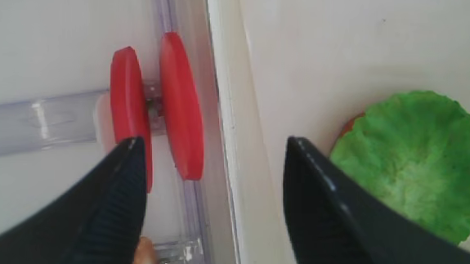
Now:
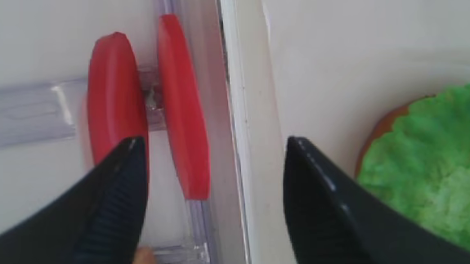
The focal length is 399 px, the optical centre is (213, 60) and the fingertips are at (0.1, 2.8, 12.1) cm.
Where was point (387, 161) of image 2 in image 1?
[351, 156]
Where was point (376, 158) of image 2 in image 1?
[341, 154]
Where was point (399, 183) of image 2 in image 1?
[362, 176]
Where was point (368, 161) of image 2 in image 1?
[334, 156]
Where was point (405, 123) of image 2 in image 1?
[362, 123]
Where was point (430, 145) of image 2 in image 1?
[385, 143]
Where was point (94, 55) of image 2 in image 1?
[114, 64]
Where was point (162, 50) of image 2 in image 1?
[164, 63]
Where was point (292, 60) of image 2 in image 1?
[269, 74]
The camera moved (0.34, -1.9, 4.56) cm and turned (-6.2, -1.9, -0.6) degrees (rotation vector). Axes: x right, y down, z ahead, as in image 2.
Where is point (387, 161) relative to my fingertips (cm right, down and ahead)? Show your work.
Same point in image 1: (351, 156)
Lens distortion: small
Corrected for the turn = (351, 156) rotated by (6.2, 1.9, 0.6) degrees = (362, 114)
Shift in y = 114 − 161 = -47 px
Pixels from centre = 114 − 60 = 54 px
Depth = (focal length × move down − pixels from centre × move ahead) ÷ shift = (399 × (-1.9) − 54 × 4.56) ÷ (-47) = (-758.1 − 246.24) ÷ (-47) = -1004.34 ÷ (-47) = 21.4 cm
Right of the camera = (x − centre x) × depth ÷ focal length = (387 − 213) × 21.4 ÷ 399 = 9.3 cm
Down from the camera = (y − centre y) × depth ÷ focal length = (161 − 60) × 21.4 ÷ 399 = 5.4 cm
From the fingertips = (right, down, depth) − fingertips = (9.3, 5.4, 21.4) − (0.1, 2.8, 12.1) = (9.2, 2.6, 9.3) cm
If I closed now, would that point be between the fingertips? no
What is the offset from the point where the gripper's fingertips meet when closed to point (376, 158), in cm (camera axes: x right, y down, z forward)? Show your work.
Same point in image 1: (341, 154)
Lens distortion: small
Corrected for the turn = (341, 154) rotated by (6.2, 1.9, 0.6) degrees = (352, 112)
Shift in y = 112 − 158 = -46 px
Pixels from centre = 112 − 60 = 52 px
Depth = (focal length × move down − pixels from centre × move ahead) ÷ shift = (399 × (-1.9) − 52 × 4.56) ÷ (-46) = (-758.1 − 237.12) ÷ (-46) = -995.22 ÷ (-46) = 21.6 cm
Right of the camera = (x − centre x) × depth ÷ focal length = (376 − 213) × 21.6 ÷ 399 = 8.8 cm
Down from the camera = (y − centre y) × depth ÷ focal length = (158 − 60) × 21.6 ÷ 399 = 5.3 cm
From the fingertips = (right, down, depth) − fingertips = (8.8, 5.3, 21.6) − (0.1, 2.8, 12.1) = (8.7, 2.5, 9.5) cm
If I closed now, would that point be between the fingertips? no
